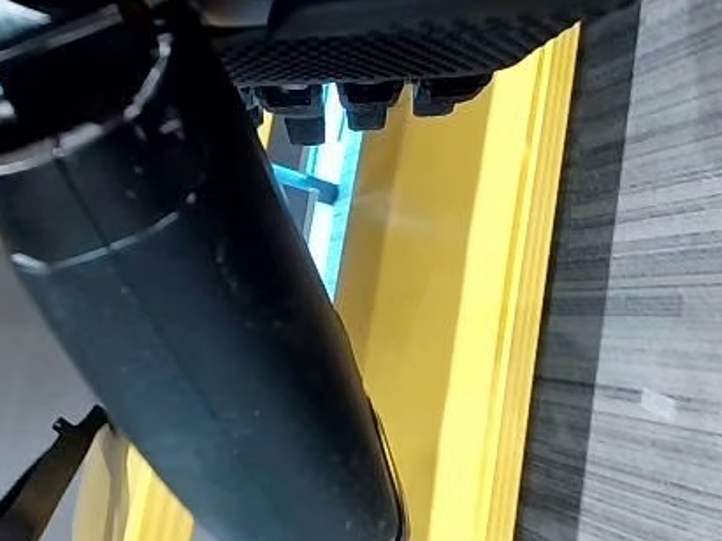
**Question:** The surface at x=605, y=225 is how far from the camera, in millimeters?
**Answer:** roughly 831 millimeters

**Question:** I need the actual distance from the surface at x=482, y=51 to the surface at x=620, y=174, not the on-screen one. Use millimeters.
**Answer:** roughly 857 millimeters

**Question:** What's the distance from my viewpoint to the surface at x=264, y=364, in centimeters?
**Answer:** roughly 6.7 centimeters

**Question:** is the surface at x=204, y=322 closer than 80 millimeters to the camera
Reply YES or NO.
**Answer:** YES

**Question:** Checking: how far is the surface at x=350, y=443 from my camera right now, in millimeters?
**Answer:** roughly 85 millimeters

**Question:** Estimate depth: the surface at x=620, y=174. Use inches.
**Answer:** roughly 32.7 inches

